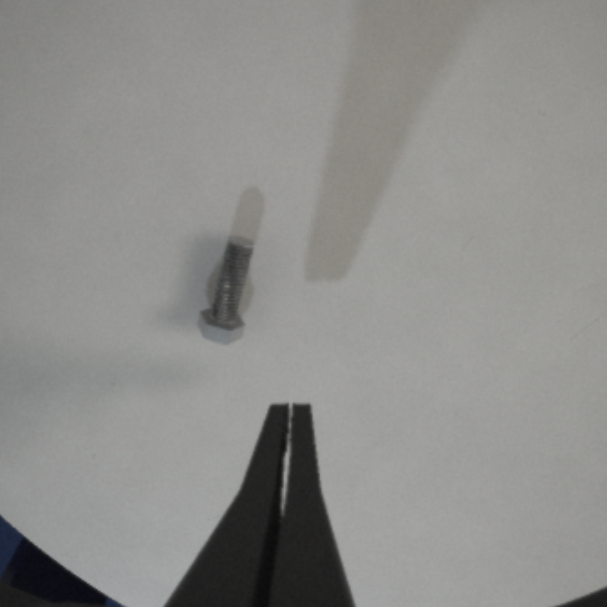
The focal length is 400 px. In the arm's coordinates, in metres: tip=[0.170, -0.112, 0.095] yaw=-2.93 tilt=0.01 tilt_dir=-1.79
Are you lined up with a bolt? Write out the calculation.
Bolt: at (228, 295)
Spot straight below the gripper: (294, 364)
Error right in the picture ≈ -0.016 m
Error up in the picture ≈ 0.029 m
Picture right, in the arm's axes = (cos(yaw), sin(yaw)) = (cos(-2.93), sin(-2.93)) = (-0.978, -0.210)
Picture up, in the arm's axes = (-sin(yaw), cos(yaw)) = (0.210, -0.978)
Move = error right × picture right + error up × picture up = -0.016 × (-0.978, -0.210) + 0.029 × (0.210, -0.978) = (0.022, -0.025) m
New position = tip + move = (0.170, -0.112) + (0.022, -0.025) = (0.192, -0.137) m
Distance to move = √(0.022² + (-0.025)²) = 0.033 m
Lined up (within 0.02 m)? 0.033 ≥ 0.02, so no
